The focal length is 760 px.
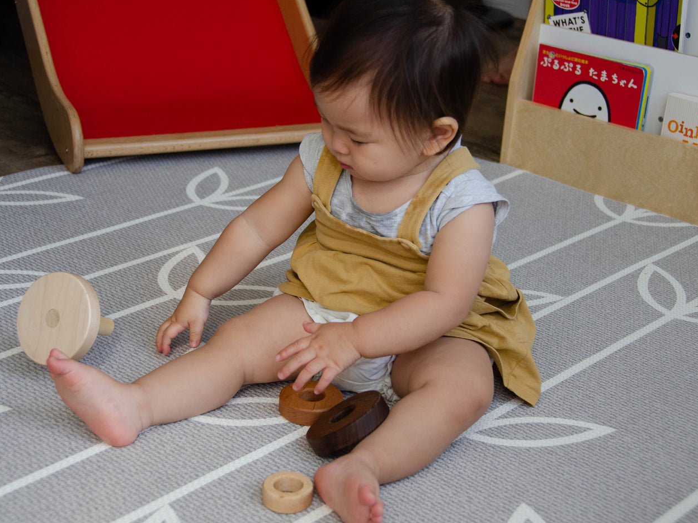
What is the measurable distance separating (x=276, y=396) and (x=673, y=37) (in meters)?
0.83

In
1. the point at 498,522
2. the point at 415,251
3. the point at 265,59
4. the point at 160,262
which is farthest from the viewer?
the point at 265,59

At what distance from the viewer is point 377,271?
0.75 m

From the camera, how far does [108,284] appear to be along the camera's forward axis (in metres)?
0.94

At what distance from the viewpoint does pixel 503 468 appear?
2.18ft

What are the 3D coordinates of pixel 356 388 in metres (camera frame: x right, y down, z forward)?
(0.01, 0.13, 0.76)

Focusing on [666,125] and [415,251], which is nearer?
[415,251]

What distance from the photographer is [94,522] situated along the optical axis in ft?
1.91

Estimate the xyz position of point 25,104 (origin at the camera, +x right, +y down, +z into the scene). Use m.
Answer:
(-0.65, -0.32, 1.54)

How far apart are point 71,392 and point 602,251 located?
0.74 metres

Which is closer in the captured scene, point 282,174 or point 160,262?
point 160,262

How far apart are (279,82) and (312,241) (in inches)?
28.5

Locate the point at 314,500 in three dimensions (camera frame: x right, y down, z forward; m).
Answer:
(-0.03, 0.19, 0.61)

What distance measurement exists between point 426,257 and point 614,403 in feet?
0.80

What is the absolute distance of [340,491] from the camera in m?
0.58

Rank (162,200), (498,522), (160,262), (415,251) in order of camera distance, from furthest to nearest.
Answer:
(162,200) → (160,262) → (415,251) → (498,522)

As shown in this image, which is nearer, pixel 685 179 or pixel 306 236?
pixel 306 236

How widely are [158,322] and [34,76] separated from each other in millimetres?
693

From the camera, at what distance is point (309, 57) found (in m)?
1.32

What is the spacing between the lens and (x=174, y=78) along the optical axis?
1.40 m

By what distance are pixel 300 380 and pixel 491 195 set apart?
9.8 inches

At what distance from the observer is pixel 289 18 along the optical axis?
57.2 inches

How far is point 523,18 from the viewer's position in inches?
82.3
